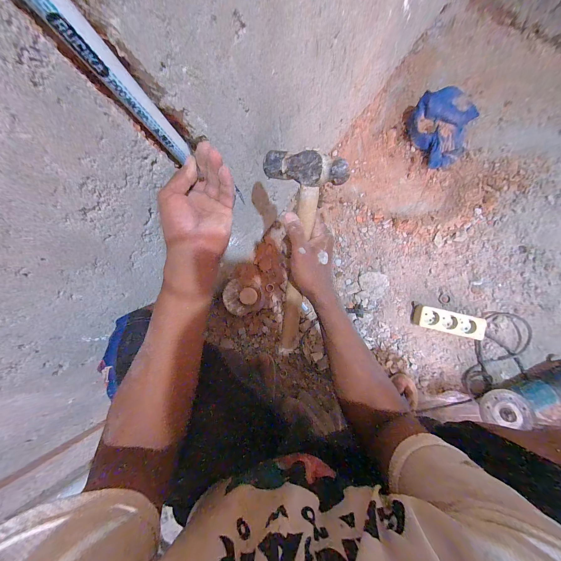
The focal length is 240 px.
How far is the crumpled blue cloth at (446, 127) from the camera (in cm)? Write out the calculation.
Opposite edges: (412, 143), (463, 91)
Real size ≈ 19.9 cm
Apparent size = √((463 − 412)² + (143 − 91)²) = 73 px
Depth = focal length × real size / apparent size = 240 × 19.9 / 73 = 65.4 cm
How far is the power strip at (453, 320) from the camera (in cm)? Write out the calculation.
Opposite edges: (412, 313), (485, 331)
Real size ≈ 19.7 cm
Apparent size = √((485 − 412)² + (331 − 313)²) = 75 px
Depth = focal length × real size / apparent size = 240 × 19.7 / 75 = 63.0 cm
